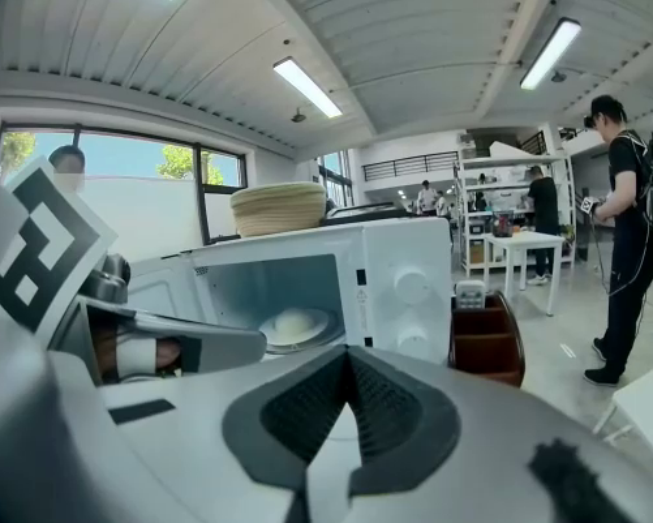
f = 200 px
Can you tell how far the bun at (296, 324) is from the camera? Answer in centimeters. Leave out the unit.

39.8

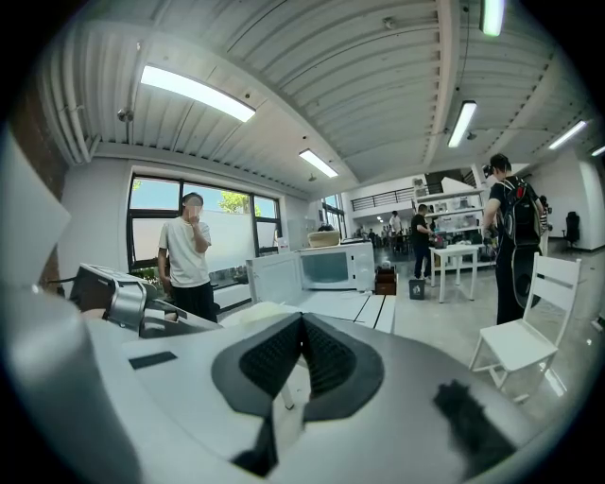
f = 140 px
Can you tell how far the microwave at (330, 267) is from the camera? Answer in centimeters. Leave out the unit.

78.6

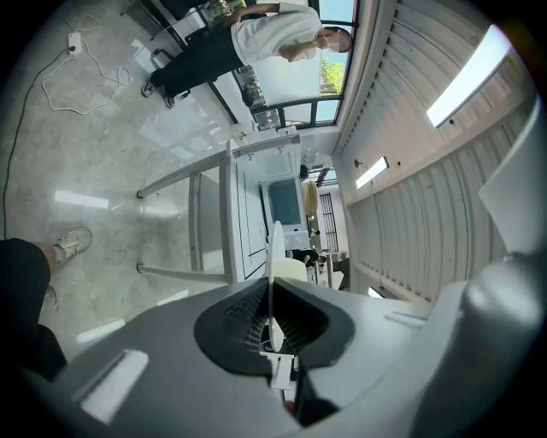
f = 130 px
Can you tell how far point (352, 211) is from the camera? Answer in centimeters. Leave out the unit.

369.6

